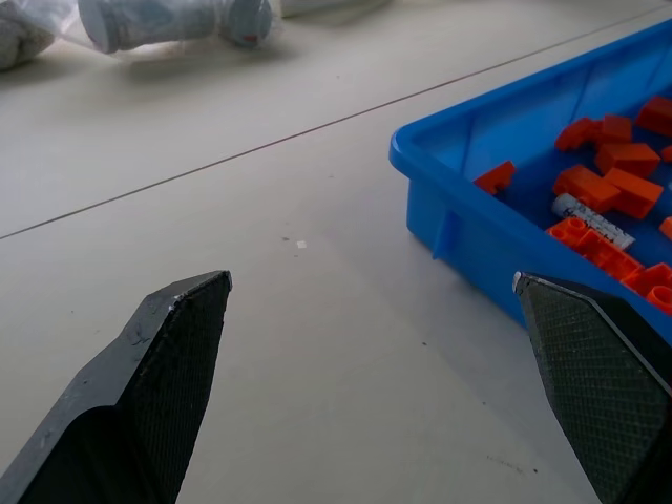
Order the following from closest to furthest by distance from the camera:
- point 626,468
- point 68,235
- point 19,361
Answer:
1. point 626,468
2. point 19,361
3. point 68,235

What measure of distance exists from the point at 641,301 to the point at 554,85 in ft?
0.56

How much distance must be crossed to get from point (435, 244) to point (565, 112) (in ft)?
0.52

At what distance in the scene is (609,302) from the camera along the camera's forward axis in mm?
74

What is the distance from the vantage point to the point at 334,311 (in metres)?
0.21

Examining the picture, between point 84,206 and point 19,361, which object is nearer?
point 19,361

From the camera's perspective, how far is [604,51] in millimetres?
270

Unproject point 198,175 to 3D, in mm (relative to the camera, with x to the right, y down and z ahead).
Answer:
(-90, -52, 273)

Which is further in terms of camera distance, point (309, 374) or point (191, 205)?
point (191, 205)

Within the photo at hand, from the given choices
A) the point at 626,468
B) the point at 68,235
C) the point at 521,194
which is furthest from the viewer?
the point at 521,194

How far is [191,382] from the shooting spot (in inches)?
2.96

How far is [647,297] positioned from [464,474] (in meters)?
0.12

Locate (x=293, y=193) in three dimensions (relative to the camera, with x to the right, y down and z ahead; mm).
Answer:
(-26, -39, 264)

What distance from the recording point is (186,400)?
0.239 feet

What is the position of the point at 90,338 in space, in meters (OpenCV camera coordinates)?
(-0.113, 0.039, 0.191)

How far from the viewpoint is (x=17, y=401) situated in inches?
6.73

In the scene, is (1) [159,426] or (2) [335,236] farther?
(2) [335,236]

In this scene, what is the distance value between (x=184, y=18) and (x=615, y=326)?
1.353 feet

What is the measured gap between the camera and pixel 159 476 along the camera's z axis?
0.209ft

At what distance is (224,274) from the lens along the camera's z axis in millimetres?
97

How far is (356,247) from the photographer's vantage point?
0.23 metres

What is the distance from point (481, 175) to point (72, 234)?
243 millimetres

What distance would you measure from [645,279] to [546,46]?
34.3cm
